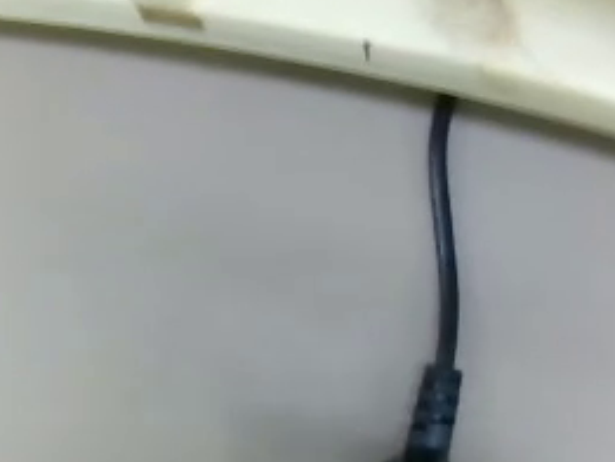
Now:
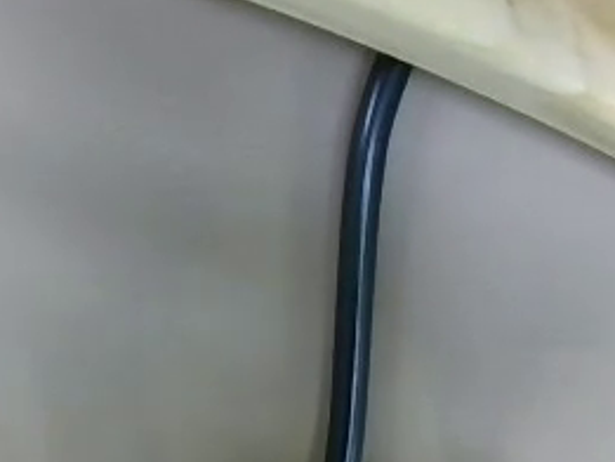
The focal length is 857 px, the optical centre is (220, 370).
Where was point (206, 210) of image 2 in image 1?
[363, 195]
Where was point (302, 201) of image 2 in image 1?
[410, 185]
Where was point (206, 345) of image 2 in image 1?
[371, 262]
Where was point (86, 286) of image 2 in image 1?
[307, 239]
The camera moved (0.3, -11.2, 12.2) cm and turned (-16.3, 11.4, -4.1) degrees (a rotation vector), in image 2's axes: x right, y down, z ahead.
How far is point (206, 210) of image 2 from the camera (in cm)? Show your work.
Match in image 1: (363, 195)
Lens distortion: small
Without the rotation = (363, 195) rotated by (16.3, -11.4, 4.1) degrees = (219, -72)
Disparity in y = -72 − 210 = -282 px
Pixels from centre = -72 − 370 = -442 px
Depth = (focal length × move down − pixels from centre × move ahead) ÷ disparity = (857 × (-11.2) − (-442) × 12.2) ÷ (-282) = (-9598.4 − (-5392.4)) ÷ (-282) = -4206 ÷ (-282) = 14.9 cm
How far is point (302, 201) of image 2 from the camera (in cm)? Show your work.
Match in image 1: (410, 185)
Lens distortion: small
Without the rotation = (410, 185) rotated by (16.3, -11.4, 4.1) degrees = (269, -76)
Disparity in y = -76 − 201 = -277 px
Pixels from centre = -76 − 370 = -446 px
Depth = (focal length × move down − pixels from centre × move ahead) ÷ disparity = (857 × (-11.2) − (-446) × 12.2) ÷ (-277) = (-9598.4 − (-5441.2)) ÷ (-277) = -4157.2 ÷ (-277) = 15.0 cm
